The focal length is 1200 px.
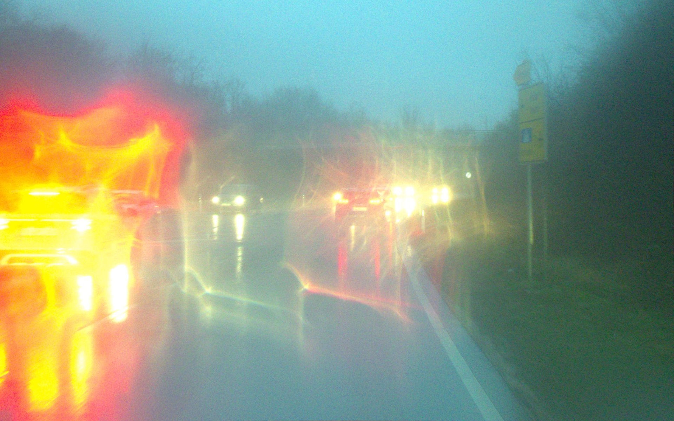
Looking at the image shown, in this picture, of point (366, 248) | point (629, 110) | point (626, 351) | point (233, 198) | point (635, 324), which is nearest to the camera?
point (626, 351)

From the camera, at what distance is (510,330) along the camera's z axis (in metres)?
13.5

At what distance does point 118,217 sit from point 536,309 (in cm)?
698

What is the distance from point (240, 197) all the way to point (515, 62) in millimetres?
47754

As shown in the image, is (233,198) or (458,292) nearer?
(458,292)

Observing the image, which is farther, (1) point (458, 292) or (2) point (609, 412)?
(1) point (458, 292)

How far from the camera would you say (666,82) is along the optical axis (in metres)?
24.7

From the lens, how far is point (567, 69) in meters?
18.5

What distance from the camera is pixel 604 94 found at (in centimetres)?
3085

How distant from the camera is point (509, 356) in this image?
11516mm

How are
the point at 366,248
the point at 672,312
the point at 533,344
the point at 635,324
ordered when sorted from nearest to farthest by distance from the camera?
the point at 533,344
the point at 635,324
the point at 672,312
the point at 366,248

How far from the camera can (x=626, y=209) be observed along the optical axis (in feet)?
81.3

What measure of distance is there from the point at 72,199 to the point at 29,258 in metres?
1.06

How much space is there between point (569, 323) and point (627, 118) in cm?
1807

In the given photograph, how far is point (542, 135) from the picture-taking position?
61.9 feet

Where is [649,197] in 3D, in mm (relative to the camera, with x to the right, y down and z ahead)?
(6264, -171, 23934)

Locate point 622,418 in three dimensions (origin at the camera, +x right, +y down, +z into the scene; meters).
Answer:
(1.96, 1.44, 8.20)

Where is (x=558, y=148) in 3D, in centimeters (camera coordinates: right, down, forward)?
(339, -88, 1824)

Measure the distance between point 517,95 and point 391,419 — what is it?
1220 centimetres

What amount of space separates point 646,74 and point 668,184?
4.50m

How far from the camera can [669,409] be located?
8139 millimetres

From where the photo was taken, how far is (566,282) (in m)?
21.3

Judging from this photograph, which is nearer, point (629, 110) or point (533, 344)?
point (533, 344)
